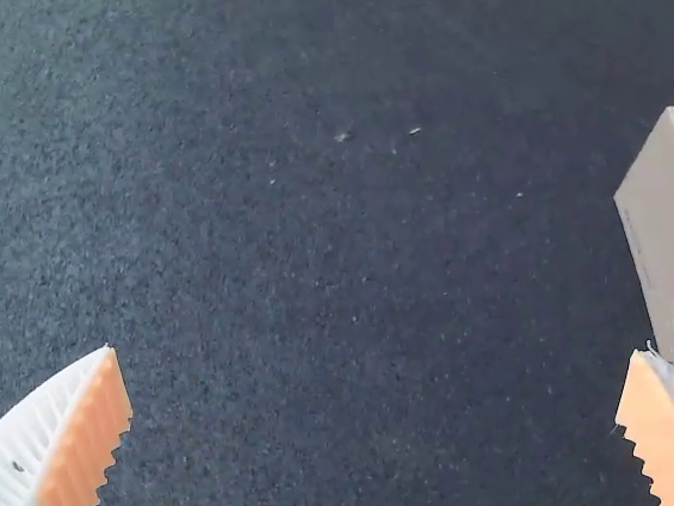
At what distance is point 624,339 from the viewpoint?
243 mm

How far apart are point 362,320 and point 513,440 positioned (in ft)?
0.255

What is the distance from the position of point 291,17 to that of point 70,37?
0.445 feet

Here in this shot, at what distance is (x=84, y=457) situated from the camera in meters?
0.103

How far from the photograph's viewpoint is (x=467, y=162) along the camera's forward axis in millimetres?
273

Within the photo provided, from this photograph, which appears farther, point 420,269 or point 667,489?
point 420,269

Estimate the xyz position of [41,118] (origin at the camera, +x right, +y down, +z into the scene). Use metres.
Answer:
(-0.165, -0.074, 0.320)

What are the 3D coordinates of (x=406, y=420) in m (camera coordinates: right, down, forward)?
(0.027, 0.066, 0.250)

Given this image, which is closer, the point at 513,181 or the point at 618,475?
the point at 618,475

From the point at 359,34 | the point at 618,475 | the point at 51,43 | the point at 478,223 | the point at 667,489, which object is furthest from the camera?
the point at 51,43

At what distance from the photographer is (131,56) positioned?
31.8 centimetres

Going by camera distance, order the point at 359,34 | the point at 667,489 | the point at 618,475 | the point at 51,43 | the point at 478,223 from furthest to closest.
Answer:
1. the point at 51,43
2. the point at 359,34
3. the point at 478,223
4. the point at 618,475
5. the point at 667,489

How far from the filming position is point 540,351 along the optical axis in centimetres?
24.8

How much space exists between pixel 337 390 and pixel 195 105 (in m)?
0.150

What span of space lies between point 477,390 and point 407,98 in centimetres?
13.0

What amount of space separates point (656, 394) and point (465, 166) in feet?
0.584

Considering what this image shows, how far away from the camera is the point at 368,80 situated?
0.955 ft

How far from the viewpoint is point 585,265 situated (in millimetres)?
254

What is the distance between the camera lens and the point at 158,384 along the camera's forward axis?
0.889 ft

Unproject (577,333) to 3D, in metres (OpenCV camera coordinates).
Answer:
(0.096, 0.032, 0.247)

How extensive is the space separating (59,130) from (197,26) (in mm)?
92

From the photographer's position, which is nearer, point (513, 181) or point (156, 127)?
point (513, 181)

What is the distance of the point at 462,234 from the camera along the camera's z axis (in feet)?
0.872
